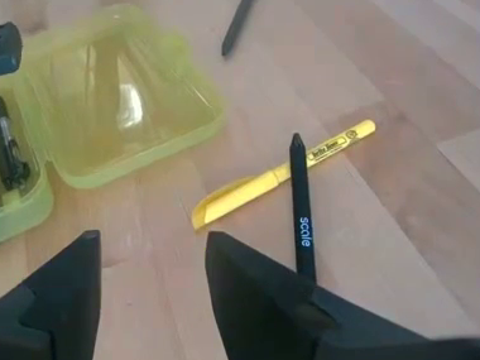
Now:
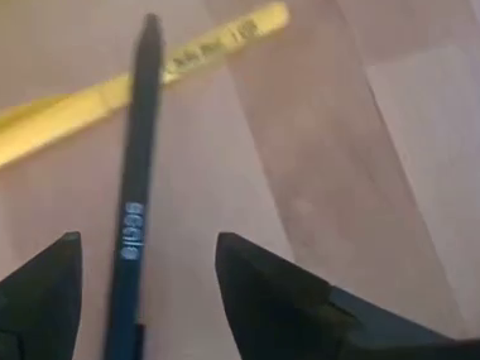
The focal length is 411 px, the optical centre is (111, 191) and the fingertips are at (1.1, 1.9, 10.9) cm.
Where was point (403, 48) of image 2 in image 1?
[459, 131]
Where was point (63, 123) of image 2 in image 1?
[254, 191]
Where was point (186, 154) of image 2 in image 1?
[330, 199]
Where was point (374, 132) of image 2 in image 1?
[454, 178]
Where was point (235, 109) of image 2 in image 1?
[355, 174]
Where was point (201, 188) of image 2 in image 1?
[343, 215]
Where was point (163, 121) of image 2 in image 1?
[312, 185]
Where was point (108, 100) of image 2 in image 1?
[278, 177]
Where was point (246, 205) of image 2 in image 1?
[376, 223]
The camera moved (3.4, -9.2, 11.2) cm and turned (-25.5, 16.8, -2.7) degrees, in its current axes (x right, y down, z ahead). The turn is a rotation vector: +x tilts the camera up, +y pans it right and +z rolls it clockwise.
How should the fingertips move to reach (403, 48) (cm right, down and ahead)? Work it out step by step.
Same point in image 1: (459, 131)
Lens distortion: small
With the camera's turn undone = (459, 131) rotated by (25.5, -16.8, 2.7) degrees = (330, -36)
Disparity in y = -36 - 48 = -84 px
Pixels from centre = -36 - 191 = -227 px
Depth = (focal length · move down - pixels from centre · move ahead) / disparity = (411 · (-9.2) - (-227) · 11.2) / (-84) = (-3781.2 - (-2542.4)) / (-84) = -1238.8 / (-84) = 14.7 cm
Right of the camera ≈ 10.6 cm
Down from the camera ≈ -5.2 cm
Offset = (right, down, depth) - fingertips = (10.6, -5.2, 14.7) - (1.1, 1.9, 10.9) = (9.5, -7.1, 3.8) cm
Is that point where the fingertips would close? no
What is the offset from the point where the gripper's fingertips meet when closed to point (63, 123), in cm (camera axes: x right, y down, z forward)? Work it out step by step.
Same point in image 1: (254, 191)
Lens distortion: small
With the camera's turn undone = (254, 191) rotated by (25.5, -16.8, 2.7) degrees = (138, 4)
Disparity in y = 4 - 123 = -119 px
Pixels from centre = 4 - 191 = -187 px
Depth = (focal length · move down - pixels from centre · move ahead) / disparity = (411 · (-9.2) - (-187) · 11.2) / (-119) = (-3781.2 - (-2094.4)) / (-119) = -1686.8 / (-119) = 14.2 cm
Right of the camera = (x - centre x) · depth / focal length = (63 - 111) · 14.2 / 411 = -1.7 cm
Down from the camera = (y - centre y) · depth / focal length = (123 - 191) · 14.2 / 411 = -2.3 cm
Offset = (right, down, depth) - fingertips = (-1.7, -2.3, 14.2) - (1.1, 1.9, 10.9) = (-2.8, -4.2, 3.3) cm
Is that point where the fingertips would close? no
